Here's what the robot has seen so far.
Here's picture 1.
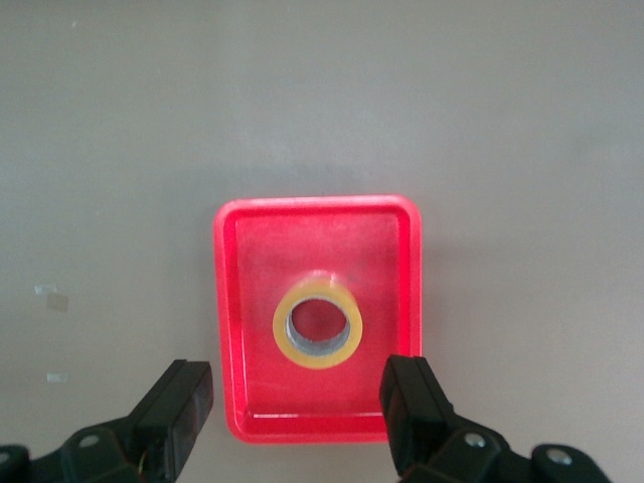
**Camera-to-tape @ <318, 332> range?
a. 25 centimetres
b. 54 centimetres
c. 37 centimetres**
b

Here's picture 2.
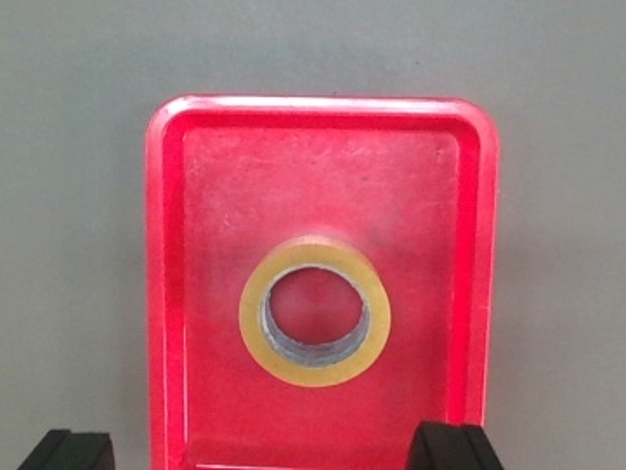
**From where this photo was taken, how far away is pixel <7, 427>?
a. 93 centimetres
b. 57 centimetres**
b

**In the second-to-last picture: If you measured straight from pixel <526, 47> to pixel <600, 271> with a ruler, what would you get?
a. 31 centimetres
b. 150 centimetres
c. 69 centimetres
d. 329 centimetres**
a

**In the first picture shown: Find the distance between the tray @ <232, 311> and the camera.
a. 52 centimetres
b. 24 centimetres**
a

